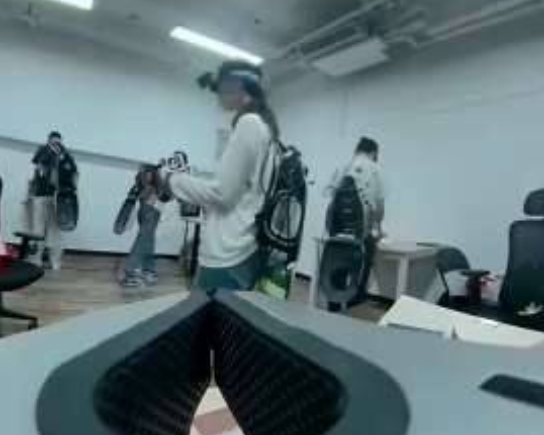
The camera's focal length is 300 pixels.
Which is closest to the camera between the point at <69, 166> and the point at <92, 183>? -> the point at <69, 166>
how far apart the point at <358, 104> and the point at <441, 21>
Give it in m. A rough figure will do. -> 1.5 m
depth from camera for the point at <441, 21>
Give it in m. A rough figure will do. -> 2.8 m
